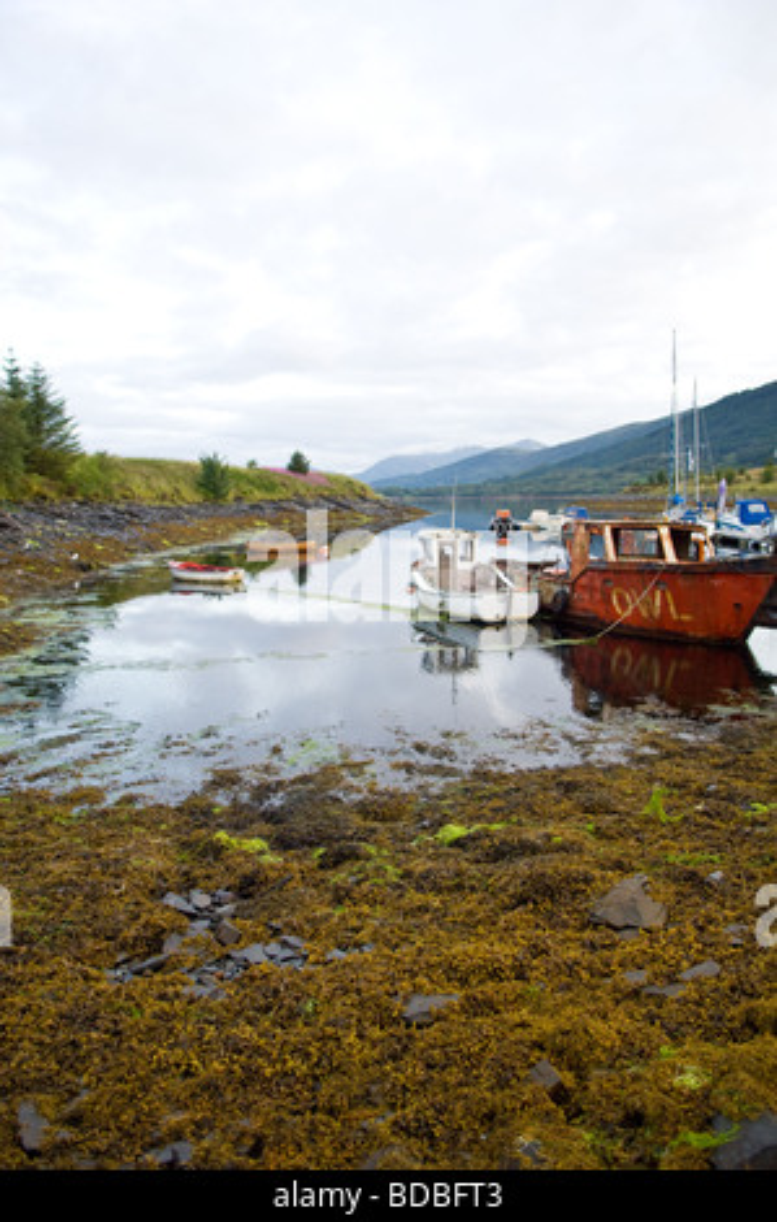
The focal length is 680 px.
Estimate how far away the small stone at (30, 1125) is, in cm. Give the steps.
Endpoints: (30, 1101), (33, 1156)
Physical size ≈ 36.2 cm
Apparent size = √((33 − 30)² + (1156 − 1101)²) = 55 px
Depth = focal length × physical size / apparent size = 680 × 36.2 / 55 = 447.6 cm
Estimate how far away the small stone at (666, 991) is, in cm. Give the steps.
Endpoints: (643, 993), (685, 990)
Physical size ≈ 34.9 cm
Apparent size = √((685 − 643)² + (993 − 990)²) = 42 px
Depth = focal length × physical size / apparent size = 680 × 34.9 / 42 = 565.0 cm
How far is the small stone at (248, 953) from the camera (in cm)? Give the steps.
Endpoints: (230, 957), (265, 953)
Physical size ≈ 33.8 cm
Apparent size = √((265 − 230)² + (957 − 953)²) = 35 px
Depth = focal length × physical size / apparent size = 680 × 33.8 / 35 = 656.7 cm
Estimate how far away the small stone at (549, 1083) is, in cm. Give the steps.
Endpoints: (533, 1065), (565, 1095)
Physical size ≈ 29.6 cm
Apparent size = √((565 − 533)² + (1095 − 1065)²) = 44 px
Depth = focal length × physical size / apparent size = 680 × 29.6 / 44 = 457.5 cm
